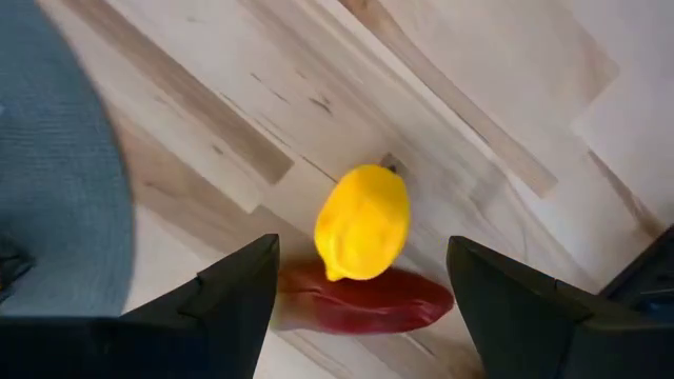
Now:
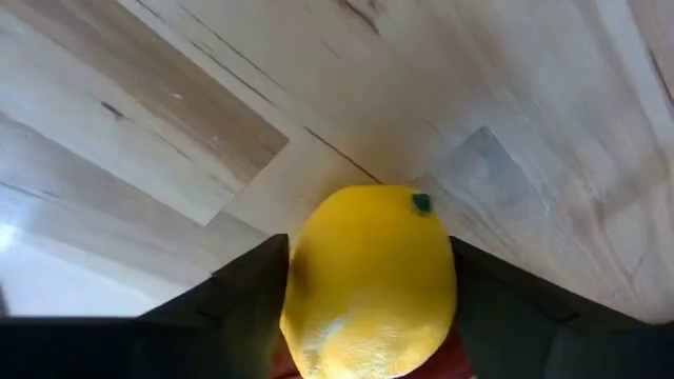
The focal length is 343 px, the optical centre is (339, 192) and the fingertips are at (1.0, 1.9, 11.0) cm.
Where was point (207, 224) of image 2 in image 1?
[251, 213]
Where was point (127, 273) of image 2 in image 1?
[204, 246]
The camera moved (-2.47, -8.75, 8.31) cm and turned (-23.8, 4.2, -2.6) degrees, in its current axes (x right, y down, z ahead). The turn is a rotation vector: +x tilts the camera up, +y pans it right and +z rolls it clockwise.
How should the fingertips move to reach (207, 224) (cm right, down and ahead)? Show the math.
In image 1: (251, 213)
Lens distortion: small
With the camera's turn undone = (251, 213) rotated by (23.8, -4.2, 2.6) degrees = (219, 59)
Parallax in y = 59 - 224 = -165 px
Pixels from centre = 59 - 192 = -133 px
Depth = (focal length * move down - pixels from centre * move ahead) / parallax = (343 * (-8.75) - (-133) * 8.31) / (-165) = (-3001.25 - (-1105.23)) / (-165) = -1896.02 / (-165) = 11.5 cm
Right of the camera = (x - centre x) * depth / focal length = (207 - 339) * 11.5 / 343 = -4.4 cm
Down from the camera = (y - centre y) * depth / focal length = (224 - 192) * 11.5 / 343 = 1.1 cm
Offset = (right, down, depth) - fingertips = (-4.4, 1.1, 11.5) - (1.0, 1.9, 11.0) = (-5.4, -0.8, 0.5) cm
Would the fingertips close on that exact spot? no
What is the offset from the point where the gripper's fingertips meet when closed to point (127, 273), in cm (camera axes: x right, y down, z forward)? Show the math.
In image 1: (204, 246)
Lens distortion: small
With the camera's turn undone = (204, 246) rotated by (23.8, -4.2, 2.6) degrees = (171, 93)
Parallax in y = 93 - 273 = -180 px
Pixels from centre = 93 - 192 = -99 px
Depth = (focal length * move down - pixels from centre * move ahead) / parallax = (343 * (-8.75) - (-99) * 8.31) / (-180) = (-3001.25 - (-822.69)) / (-180) = -2178.56 / (-180) = 12.1 cm
Right of the camera = (x - centre x) * depth / focal length = (127 - 339) * 12.1 / 343 = -7.5 cm
Down from the camera = (y - centre y) * depth / focal length = (273 - 192) * 12.1 / 343 = 2.9 cm
Offset = (right, down, depth) - fingertips = (-7.5, 2.9, 12.1) - (1.0, 1.9, 11.0) = (-8.5, 1.0, 1.1) cm
Would the fingertips close on that exact spot? no
